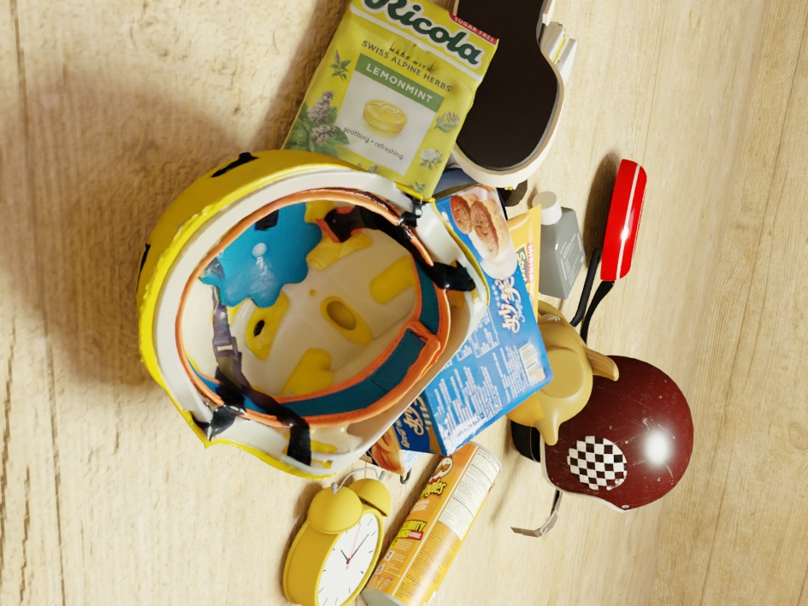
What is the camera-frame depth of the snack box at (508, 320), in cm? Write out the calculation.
Edge pixels: (493, 191), (443, 455)
Real span across the view ≈ 24.2 cm
Apparent span = √((493 − 443)² + (455 − 191)²) = 269 px
Focal length ≈ 780 px
Depth = focal length × real span ÷ apparent span = 780 × 24.2 ÷ 269 = 70.2 cm
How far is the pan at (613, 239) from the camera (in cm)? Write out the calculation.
Edge pixels: (628, 160), (586, 341)
Real span across the view ≈ 32.4 cm
Apparent span = √((628 − 586)² + (341 − 160)²) = 186 px
Depth = focal length × real span ÷ apparent span = 780 × 32.4 ÷ 186 = 135.9 cm
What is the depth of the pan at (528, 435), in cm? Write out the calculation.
Edge pixels: (596, 248), (529, 458)
Real span across the view ≈ 35.6 cm
Apparent span = √((596 − 529)² + (458 − 248)²) = 220 px
Depth = focal length × real span ÷ apparent span = 780 × 35.6 ÷ 220 = 126.2 cm
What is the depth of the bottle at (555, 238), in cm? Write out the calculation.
Edge pixels: (555, 193), (564, 299)
Real span across the view ≈ 15.2 cm
Apparent span = √((564 − 555)² + (299 − 193)²) = 106 px
Depth = focal length × real span ÷ apparent span = 780 × 15.2 ÷ 106 = 111.8 cm
